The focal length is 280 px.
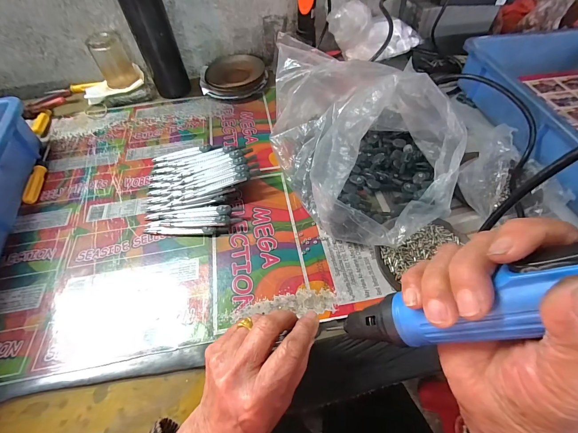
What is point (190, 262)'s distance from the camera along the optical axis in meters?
0.34

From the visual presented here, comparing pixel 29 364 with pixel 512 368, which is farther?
pixel 29 364

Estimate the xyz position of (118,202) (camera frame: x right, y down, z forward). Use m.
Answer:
(-0.244, -0.019, 0.402)

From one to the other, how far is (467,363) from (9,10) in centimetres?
76.4

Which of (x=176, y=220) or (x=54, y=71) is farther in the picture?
(x=54, y=71)

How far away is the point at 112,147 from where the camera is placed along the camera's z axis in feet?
1.55

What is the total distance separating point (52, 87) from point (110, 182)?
0.34m

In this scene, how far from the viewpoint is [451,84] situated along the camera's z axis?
1.791 feet

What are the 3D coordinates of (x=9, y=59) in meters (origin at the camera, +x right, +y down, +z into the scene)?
(-0.513, -0.288, 0.515)

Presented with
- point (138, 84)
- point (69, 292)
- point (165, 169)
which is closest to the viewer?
point (69, 292)

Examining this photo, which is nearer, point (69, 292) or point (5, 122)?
point (69, 292)

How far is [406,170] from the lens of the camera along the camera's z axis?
15.65 inches

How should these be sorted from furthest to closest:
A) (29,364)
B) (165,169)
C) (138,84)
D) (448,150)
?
(138,84) → (165,169) → (448,150) → (29,364)

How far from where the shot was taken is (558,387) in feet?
0.39

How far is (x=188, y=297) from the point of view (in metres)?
0.32

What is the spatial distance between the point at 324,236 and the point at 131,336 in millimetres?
240

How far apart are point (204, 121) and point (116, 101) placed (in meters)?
0.18

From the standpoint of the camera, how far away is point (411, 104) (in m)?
0.36

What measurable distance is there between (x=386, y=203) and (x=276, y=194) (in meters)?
0.15

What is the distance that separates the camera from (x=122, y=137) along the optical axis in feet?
1.60

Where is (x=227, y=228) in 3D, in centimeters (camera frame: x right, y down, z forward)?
(-7.9, 1.6, 36.3)

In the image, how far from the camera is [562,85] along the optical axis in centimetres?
52.8

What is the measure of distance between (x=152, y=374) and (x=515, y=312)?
0.969 ft
